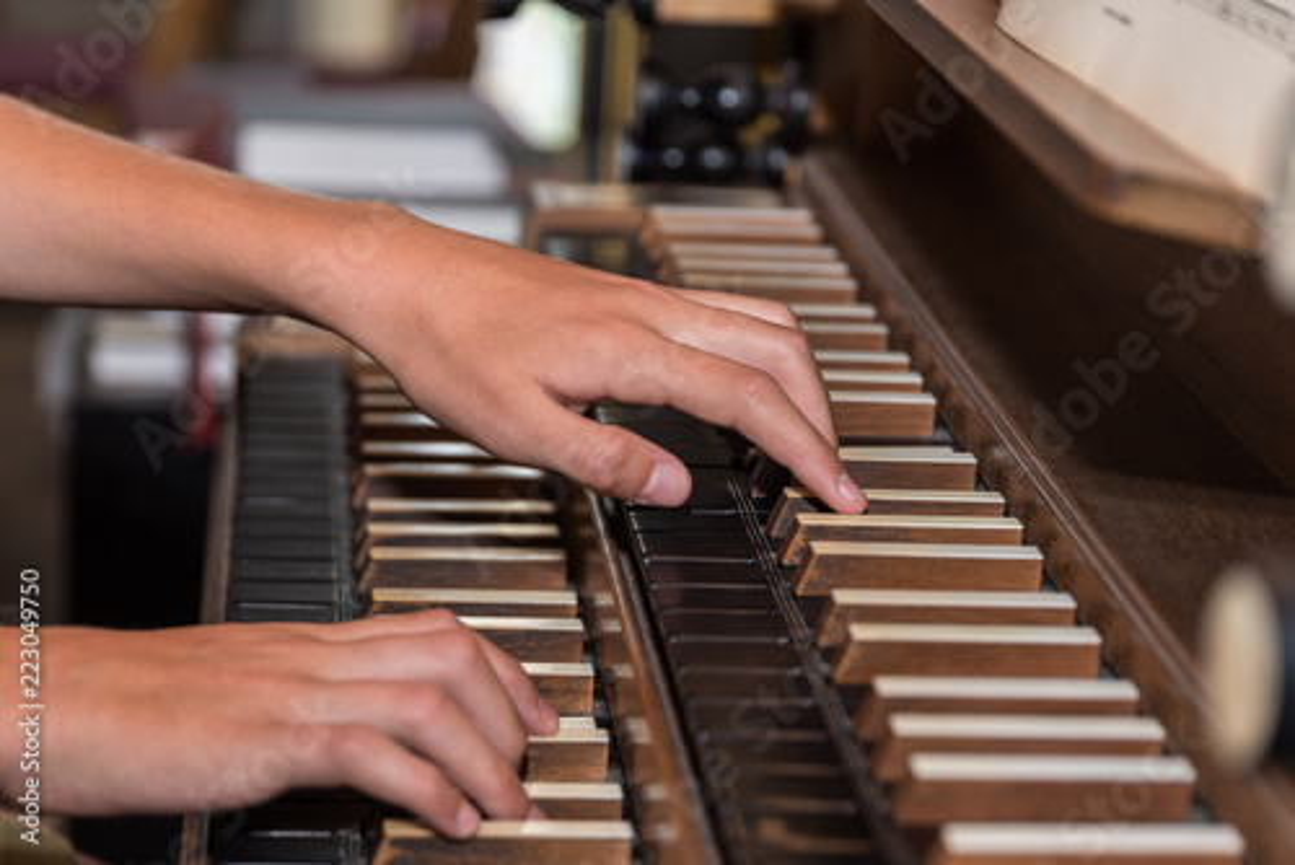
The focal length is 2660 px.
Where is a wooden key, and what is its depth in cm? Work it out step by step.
Pixel: (1045, 788)
Opposite edges: (894, 793), (1192, 788)
Size in the image = √((1192 - 894)² + (793 - 788)²) = 298 px
Actual size ≈ 8.0 cm
Distance = focal length × actual size / size in the image = 2660 × 8.0 / 298 = 71.4 cm
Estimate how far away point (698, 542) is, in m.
0.870
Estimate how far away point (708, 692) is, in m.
0.784
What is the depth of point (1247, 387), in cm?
91.1
